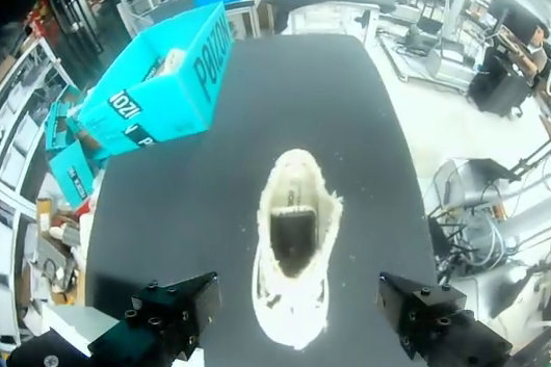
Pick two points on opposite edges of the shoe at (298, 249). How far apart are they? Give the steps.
Actual span: about 7.3 cm
Opposite edges: (258, 244), (329, 254)
Span in pixels = sqrt((329 - 258)^2 + (254 - 244)^2) = 72 px
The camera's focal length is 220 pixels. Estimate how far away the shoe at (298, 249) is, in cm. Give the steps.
Distance = focal length * actual span / span in pixels = 220 * 7.3 / 72 = 22.3 cm
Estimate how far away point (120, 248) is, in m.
0.31
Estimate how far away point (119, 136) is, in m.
0.34
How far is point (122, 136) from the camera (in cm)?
34.5
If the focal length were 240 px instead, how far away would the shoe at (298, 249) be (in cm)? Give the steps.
Distance = focal length * actual span / span in pixels = 240 * 7.3 / 72 = 24.3 cm
